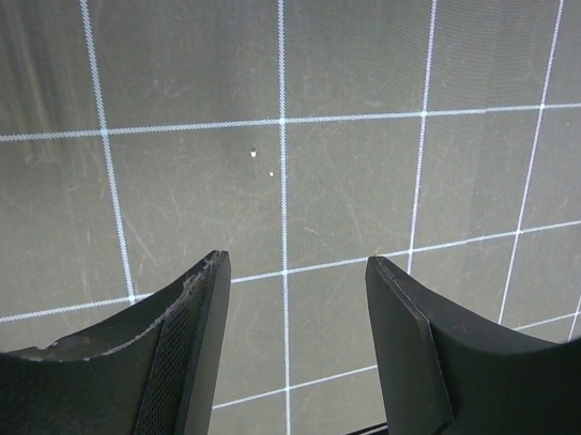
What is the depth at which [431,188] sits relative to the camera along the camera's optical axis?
0.317 meters

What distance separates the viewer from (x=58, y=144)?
0.768 ft

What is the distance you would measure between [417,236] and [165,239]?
0.623ft

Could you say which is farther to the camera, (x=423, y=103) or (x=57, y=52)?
(x=423, y=103)

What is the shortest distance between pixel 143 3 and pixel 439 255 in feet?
0.906

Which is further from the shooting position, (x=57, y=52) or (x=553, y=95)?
(x=553, y=95)

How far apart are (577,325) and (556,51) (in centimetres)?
29.4

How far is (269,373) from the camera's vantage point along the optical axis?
1.098 ft

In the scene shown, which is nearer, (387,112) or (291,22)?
(291,22)

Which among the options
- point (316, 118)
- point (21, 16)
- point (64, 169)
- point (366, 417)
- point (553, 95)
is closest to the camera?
point (21, 16)

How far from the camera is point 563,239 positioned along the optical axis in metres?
0.382

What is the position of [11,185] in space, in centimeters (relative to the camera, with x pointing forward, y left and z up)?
(23.5, 15.3, 1.8)

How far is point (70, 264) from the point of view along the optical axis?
25.9cm

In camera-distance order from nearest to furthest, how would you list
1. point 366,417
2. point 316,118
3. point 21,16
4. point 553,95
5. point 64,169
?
1. point 21,16
2. point 64,169
3. point 316,118
4. point 553,95
5. point 366,417

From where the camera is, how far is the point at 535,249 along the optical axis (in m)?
0.376

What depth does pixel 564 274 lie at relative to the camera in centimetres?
40.0

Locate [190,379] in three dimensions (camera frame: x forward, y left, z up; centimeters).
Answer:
(10.0, 2.3, -3.8)

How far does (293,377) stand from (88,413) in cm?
30.7

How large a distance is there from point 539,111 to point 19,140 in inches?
14.10

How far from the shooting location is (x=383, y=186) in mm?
304

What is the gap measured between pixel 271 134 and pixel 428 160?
0.122 metres

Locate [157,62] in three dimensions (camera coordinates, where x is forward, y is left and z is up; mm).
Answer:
(233, 73, 86)

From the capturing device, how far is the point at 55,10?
21.2 centimetres
